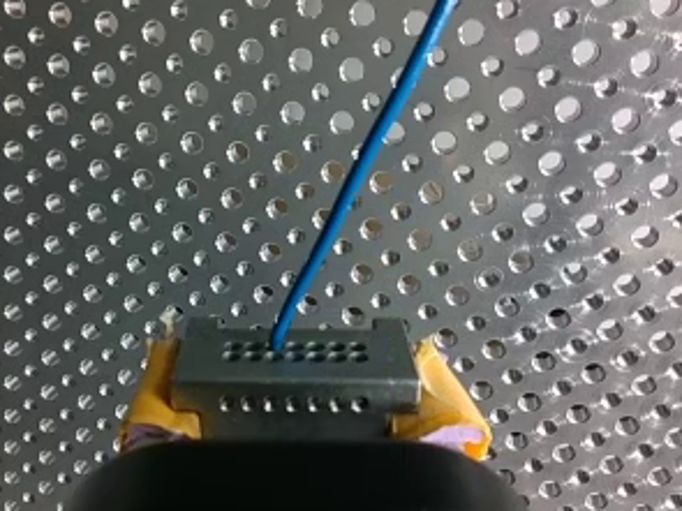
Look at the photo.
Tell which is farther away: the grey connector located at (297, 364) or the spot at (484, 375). The spot at (484, 375) is further.
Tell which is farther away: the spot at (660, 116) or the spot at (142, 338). The spot at (142, 338) is further.
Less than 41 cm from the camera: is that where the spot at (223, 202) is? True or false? True
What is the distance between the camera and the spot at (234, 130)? About 28.1 cm.
